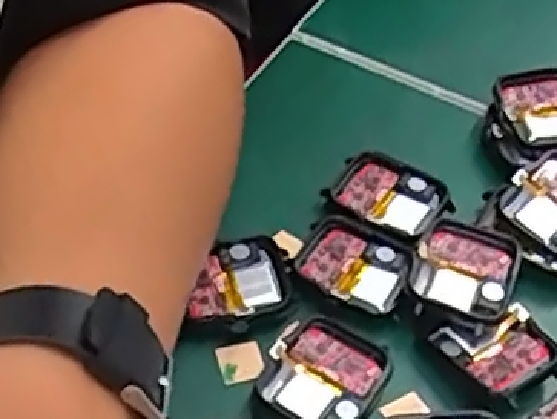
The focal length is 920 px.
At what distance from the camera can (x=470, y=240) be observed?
351 mm

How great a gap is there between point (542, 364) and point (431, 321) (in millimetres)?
41

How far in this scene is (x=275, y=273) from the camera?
13.57 inches

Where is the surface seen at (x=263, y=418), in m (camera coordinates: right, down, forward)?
(-0.005, 0.070, 0.308)

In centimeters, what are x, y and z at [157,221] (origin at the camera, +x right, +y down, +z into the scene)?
(-3.8, 0.4, 28.8)

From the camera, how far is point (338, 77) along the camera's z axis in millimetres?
444

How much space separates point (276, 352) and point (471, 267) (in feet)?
0.267

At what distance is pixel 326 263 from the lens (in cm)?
35.0

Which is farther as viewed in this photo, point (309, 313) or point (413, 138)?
point (413, 138)

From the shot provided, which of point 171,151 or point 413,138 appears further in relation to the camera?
point 413,138

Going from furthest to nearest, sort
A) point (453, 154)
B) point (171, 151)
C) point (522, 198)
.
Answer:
point (453, 154) → point (522, 198) → point (171, 151)

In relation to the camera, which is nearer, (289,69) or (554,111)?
(554,111)

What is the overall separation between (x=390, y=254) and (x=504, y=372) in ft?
0.204

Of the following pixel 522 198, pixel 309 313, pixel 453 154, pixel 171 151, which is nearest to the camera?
pixel 171 151

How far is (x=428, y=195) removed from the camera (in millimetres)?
376

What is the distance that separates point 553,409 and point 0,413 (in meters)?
0.203

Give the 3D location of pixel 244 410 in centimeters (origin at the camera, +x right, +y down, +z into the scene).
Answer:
(-1.1, 6.8, 31.1)

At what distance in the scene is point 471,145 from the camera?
42.2 cm

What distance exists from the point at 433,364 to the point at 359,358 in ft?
0.091

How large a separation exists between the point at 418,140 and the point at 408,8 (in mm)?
92

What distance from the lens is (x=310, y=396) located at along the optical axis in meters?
0.313

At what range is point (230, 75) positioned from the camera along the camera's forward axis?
0.349 meters

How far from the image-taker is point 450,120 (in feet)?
1.413
